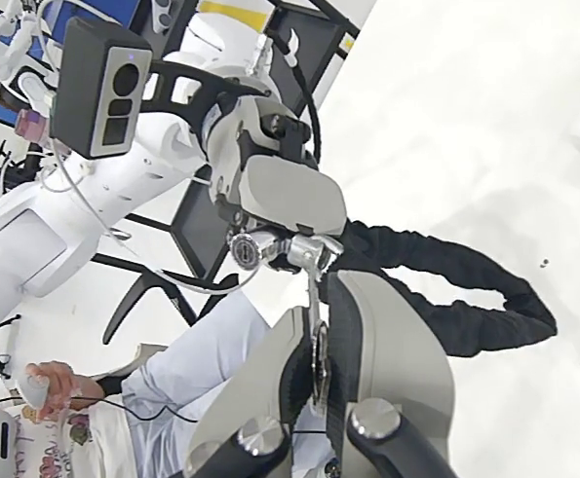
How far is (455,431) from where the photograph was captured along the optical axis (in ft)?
1.499

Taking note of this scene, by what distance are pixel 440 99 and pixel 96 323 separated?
2.870 meters

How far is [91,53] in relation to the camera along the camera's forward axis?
251 millimetres

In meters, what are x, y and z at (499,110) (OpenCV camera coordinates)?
(0.238, -0.147, 0.538)

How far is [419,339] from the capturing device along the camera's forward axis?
0.098 meters

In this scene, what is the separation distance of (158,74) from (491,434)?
426 millimetres

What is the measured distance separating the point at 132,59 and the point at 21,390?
900mm

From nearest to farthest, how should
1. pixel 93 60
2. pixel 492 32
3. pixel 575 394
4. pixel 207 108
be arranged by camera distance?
pixel 93 60 < pixel 207 108 < pixel 575 394 < pixel 492 32

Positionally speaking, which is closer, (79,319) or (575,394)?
(575,394)

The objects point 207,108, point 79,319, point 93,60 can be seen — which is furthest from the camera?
point 79,319

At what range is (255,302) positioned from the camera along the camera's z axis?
0.789 m

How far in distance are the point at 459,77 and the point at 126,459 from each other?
87.2cm

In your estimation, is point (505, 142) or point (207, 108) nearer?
point (207, 108)

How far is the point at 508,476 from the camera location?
40.2 cm

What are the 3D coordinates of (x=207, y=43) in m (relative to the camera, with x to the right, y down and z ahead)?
(-0.066, -0.152, 0.398)

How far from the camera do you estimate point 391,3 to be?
731 mm

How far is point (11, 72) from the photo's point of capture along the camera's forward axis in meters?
2.515

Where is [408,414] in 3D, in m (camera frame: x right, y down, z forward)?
(0.024, 0.036, 0.090)

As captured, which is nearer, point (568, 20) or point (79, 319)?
point (568, 20)

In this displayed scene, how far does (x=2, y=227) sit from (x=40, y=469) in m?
0.564

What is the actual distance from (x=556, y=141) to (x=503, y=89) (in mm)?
102

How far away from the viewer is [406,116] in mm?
646

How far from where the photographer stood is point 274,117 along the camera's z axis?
0.270 metres
